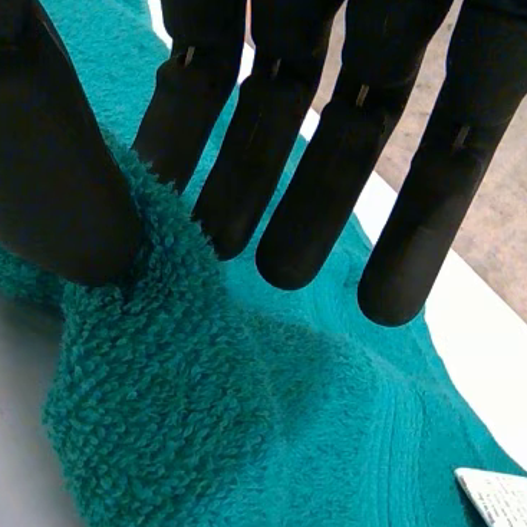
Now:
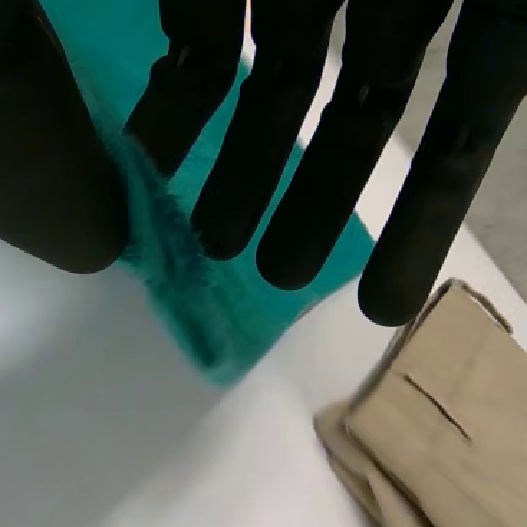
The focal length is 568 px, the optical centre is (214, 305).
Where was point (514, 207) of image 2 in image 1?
out of view
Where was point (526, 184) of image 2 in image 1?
out of view
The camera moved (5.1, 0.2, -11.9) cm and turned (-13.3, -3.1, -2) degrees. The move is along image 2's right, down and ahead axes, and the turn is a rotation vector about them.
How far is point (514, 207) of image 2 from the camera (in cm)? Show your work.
In image 1: out of view, so can't triangulate
Depth ≈ 58.4 cm
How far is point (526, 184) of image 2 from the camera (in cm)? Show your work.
In image 1: out of view, so can't triangulate
Depth ≈ 56.7 cm
